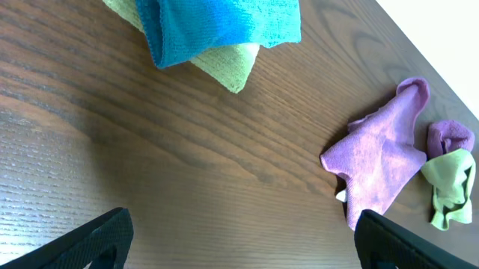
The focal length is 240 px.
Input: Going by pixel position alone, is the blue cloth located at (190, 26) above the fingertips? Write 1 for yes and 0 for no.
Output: 1
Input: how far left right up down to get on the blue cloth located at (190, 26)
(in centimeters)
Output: Left: 3.3 centimeters, up: 6.6 centimeters
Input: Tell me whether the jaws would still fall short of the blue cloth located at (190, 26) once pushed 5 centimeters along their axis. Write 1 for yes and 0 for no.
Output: 1
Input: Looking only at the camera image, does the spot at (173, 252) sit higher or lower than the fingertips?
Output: Lower
